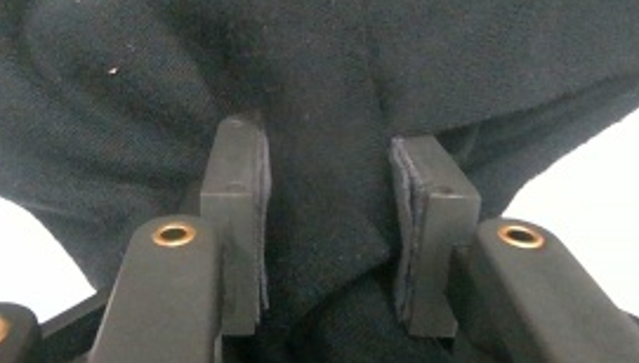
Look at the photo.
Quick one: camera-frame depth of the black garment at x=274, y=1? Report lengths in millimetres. 105 millimetres, roughly.
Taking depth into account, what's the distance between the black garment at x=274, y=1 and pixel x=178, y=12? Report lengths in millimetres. Just about 22 millimetres.
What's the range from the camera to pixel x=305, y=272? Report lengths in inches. 3.5 inches from the camera.
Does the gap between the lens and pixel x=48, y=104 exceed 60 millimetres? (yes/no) yes
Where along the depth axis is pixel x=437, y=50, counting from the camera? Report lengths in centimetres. 11.3 centimetres.
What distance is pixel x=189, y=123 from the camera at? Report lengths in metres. The depth is 0.103 metres.
